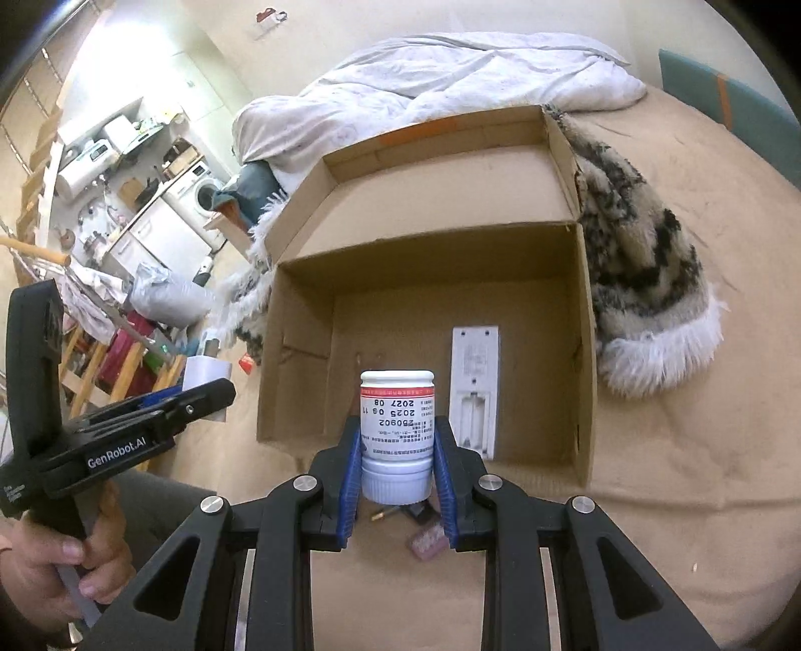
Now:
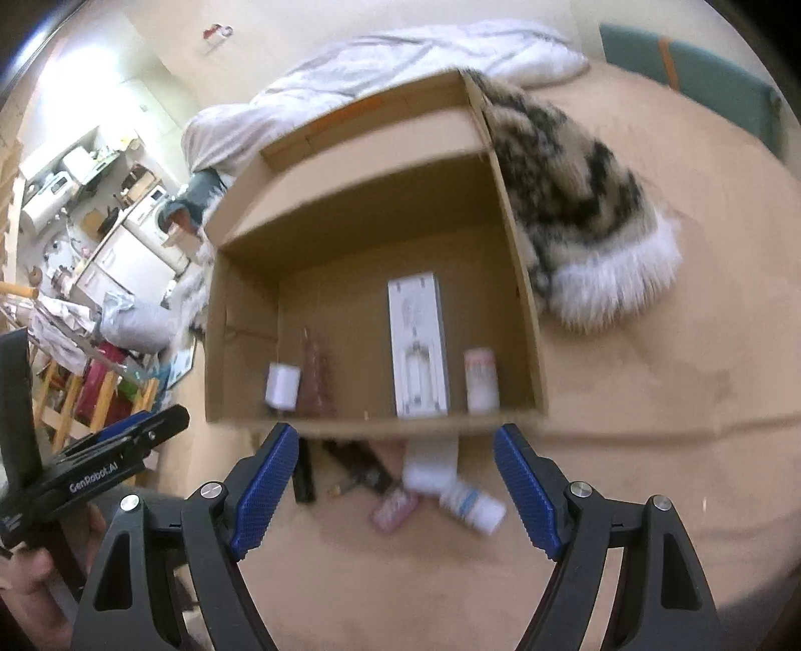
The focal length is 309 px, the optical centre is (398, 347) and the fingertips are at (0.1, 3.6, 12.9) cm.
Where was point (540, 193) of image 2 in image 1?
[606, 254]
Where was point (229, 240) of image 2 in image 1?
[292, 258]
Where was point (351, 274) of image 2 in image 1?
[413, 307]
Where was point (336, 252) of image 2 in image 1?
[399, 283]
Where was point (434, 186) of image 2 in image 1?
[515, 243]
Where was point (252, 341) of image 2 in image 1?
[306, 360]
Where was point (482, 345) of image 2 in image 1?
[534, 401]
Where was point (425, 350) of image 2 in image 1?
[481, 398]
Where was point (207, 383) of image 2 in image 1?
[260, 399]
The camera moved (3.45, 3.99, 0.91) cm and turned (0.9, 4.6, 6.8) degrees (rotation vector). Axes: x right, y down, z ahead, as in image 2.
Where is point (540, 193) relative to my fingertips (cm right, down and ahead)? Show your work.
Match in image 1: (606, 254)
Lens distortion: too large to triangulate
Depth ≈ 25.2 cm
Right of the camera ≈ 13.9 cm
Down from the camera ≈ -15.1 cm
From the fingertips = (right, down, depth) - fingertips = (13.9, -15.1, 25.2) - (0.1, 3.6, 12.9) = (13.8, -18.7, 12.3) cm
Between the fingers? no
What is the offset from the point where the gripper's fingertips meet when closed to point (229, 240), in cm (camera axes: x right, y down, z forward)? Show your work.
Match in image 1: (292, 258)
Lens distortion: too large to triangulate
Depth ≈ 26.2 cm
Right of the camera ≈ -16.9 cm
Down from the camera ≈ -10.7 cm
From the fingertips = (right, down, depth) - fingertips = (-16.9, -10.7, 26.2) - (0.1, 3.6, 12.9) = (-17.0, -14.3, 13.3) cm
Between the fingers? no
